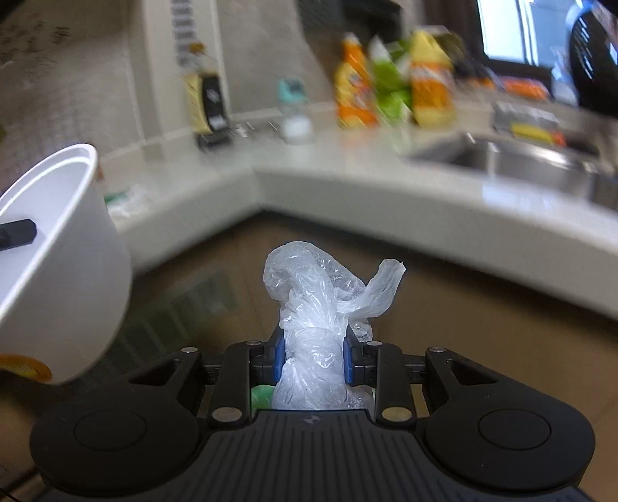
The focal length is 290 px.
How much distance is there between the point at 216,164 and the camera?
0.404 m

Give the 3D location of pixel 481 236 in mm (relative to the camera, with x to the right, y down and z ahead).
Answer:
(140, -22, 212)

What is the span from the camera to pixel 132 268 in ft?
0.838

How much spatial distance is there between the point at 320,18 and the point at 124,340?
0.614 metres

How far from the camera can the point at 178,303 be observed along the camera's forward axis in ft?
1.071

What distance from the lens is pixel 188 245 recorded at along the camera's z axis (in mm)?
312

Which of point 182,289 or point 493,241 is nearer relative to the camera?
point 493,241

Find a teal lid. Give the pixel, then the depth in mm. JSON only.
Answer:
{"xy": [291, 92], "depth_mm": 448}

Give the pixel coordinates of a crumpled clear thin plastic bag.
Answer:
[320, 309]

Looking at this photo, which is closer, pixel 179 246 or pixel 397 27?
pixel 179 246

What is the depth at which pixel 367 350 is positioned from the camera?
0.100m

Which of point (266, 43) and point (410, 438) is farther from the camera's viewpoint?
point (266, 43)

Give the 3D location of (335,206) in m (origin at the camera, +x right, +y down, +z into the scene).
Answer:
(0.023, -0.058, 0.297)

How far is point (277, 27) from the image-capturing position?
452mm

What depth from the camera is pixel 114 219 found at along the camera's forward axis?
0.243 m

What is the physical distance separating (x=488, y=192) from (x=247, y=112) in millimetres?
595

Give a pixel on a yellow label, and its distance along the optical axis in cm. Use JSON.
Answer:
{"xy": [196, 103], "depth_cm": 53.4}

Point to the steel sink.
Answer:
(521, 162)

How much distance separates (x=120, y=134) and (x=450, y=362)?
2.916 feet

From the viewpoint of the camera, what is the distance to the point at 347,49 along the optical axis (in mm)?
504

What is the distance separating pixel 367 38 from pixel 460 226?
558 millimetres
